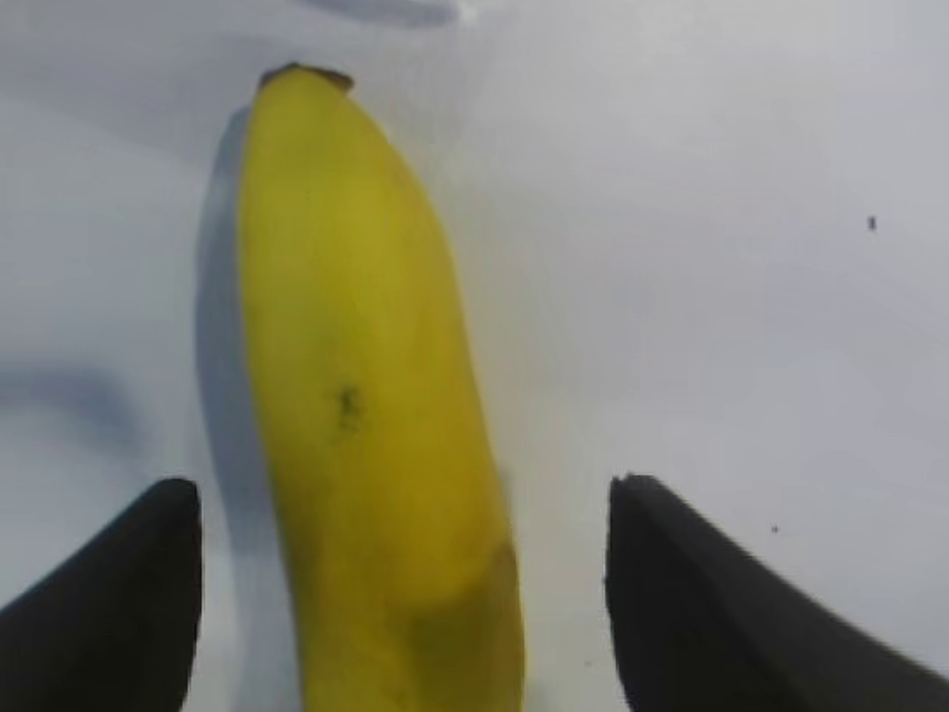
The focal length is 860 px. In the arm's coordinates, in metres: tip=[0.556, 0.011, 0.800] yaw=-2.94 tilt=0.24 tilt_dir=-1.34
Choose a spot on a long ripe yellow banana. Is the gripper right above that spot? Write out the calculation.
Long ripe yellow banana: pixel (371, 444)
Going straight down, the gripper lands at: (405, 538)
Error right in the image ≈ -0.004 m
Error up in the image ≈ 0.015 m
Image right, in the arm's axes = (cos(yaw), sin(yaw)) = (cos(-2.94), sin(-2.94)) = (-0.980, -0.200)
Image up, in the arm's axes = (-sin(yaw), cos(yaw)) = (0.200, -0.980)
Move = error right · image right + error up · image up = -0.004 · (-0.980, -0.200) + 0.015 · (0.200, -0.980) = (0.007, -0.014) m
Goal = tip + move = (0.556, 0.011) + (0.007, -0.014) = (0.563, -0.003) m
Distance to move = √(0.007² + (-0.014)²) = 0.016 m
Lined up (within 0.02 m)? 0.016 < 0.02, so yes
